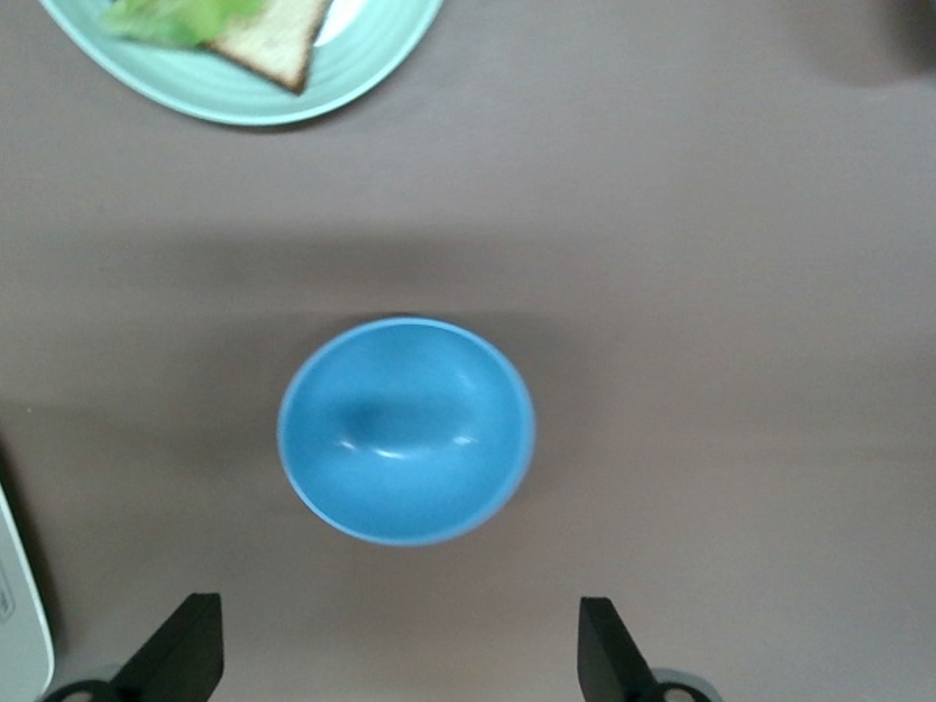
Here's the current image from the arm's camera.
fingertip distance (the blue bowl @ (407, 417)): 20.8 cm
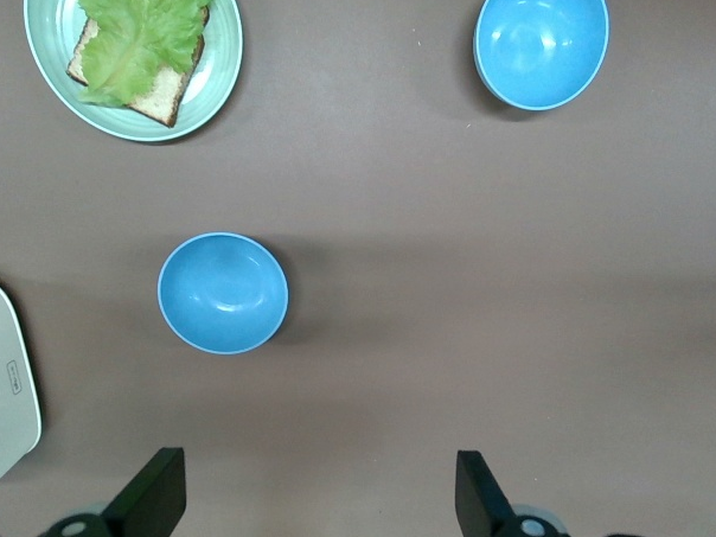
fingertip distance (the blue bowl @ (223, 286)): 39.3 cm
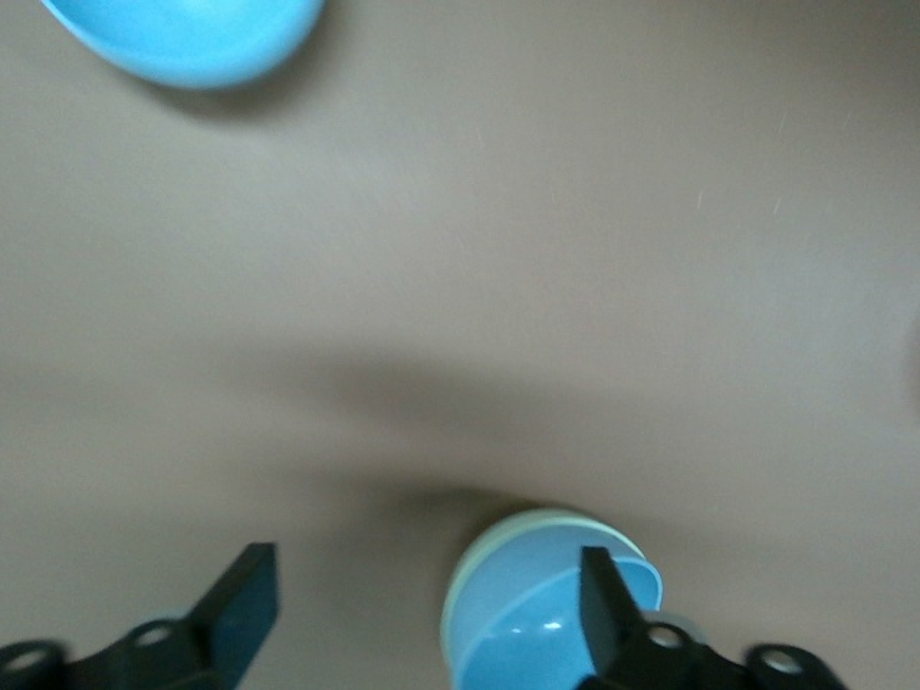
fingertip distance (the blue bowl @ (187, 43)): 29.1 cm
